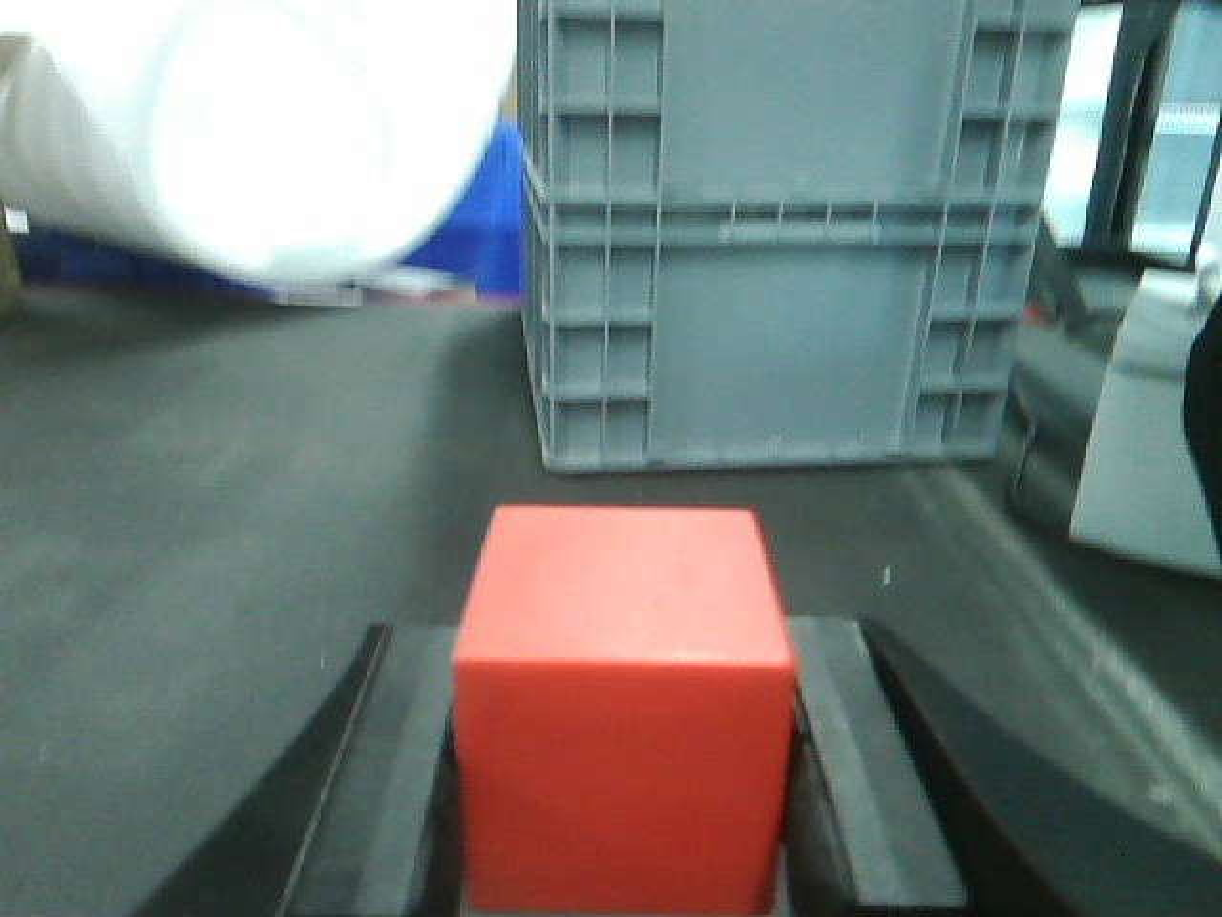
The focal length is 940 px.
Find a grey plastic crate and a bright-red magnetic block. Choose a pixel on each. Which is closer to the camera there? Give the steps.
Grey plastic crate: pixel (772, 232), depth ≈ 73.5 cm
Bright-red magnetic block: pixel (623, 698), depth ≈ 9.0 cm
Depths: 9.0 < 73.5
Closer: bright-red magnetic block
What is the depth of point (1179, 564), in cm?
63.5
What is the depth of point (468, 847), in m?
0.096
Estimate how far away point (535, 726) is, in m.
0.090
